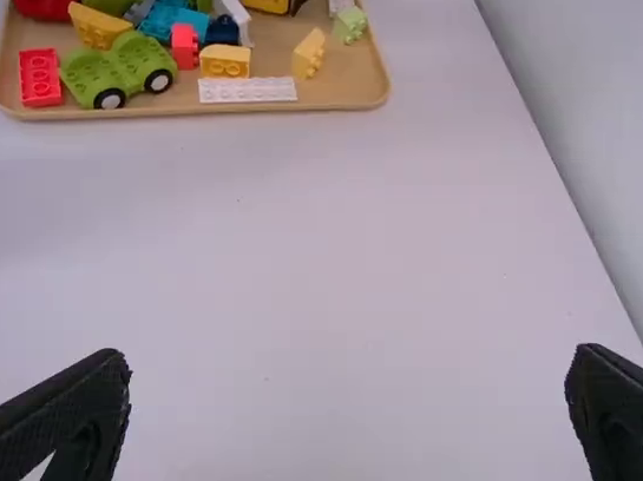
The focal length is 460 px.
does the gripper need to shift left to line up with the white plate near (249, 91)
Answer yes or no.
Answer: yes
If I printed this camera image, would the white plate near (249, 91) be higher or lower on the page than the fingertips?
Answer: Higher.
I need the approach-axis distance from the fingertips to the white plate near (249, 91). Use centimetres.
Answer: About 39.6 cm.
